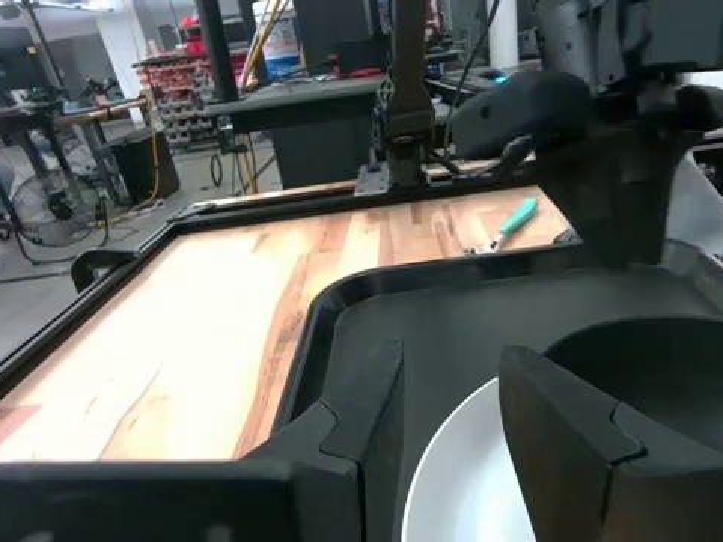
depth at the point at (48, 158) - 156 inches.
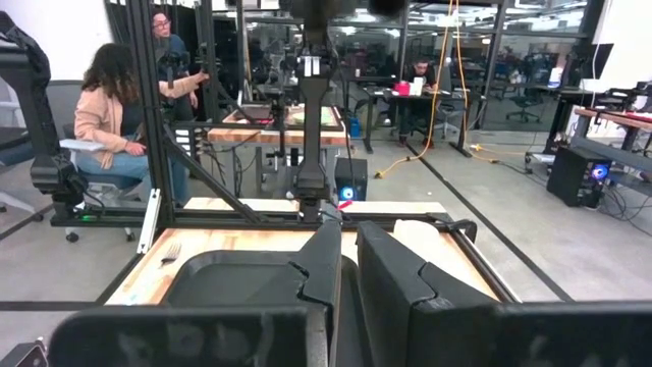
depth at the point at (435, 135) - 186 inches.
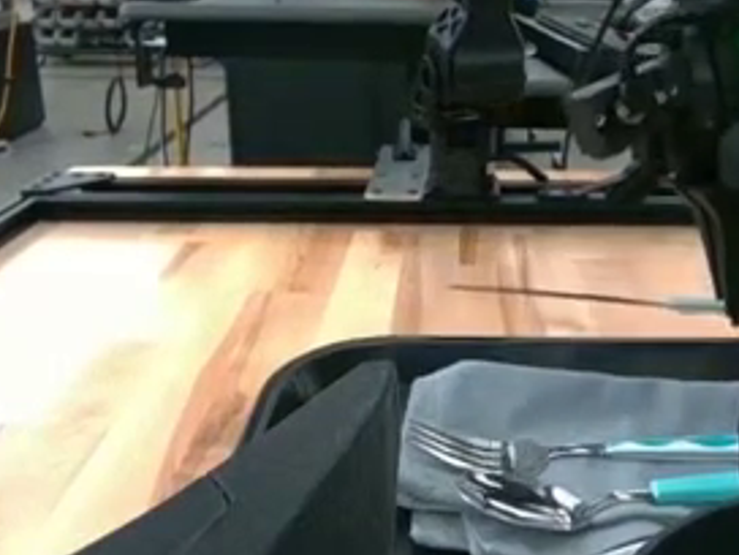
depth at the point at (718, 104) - 14 inches.
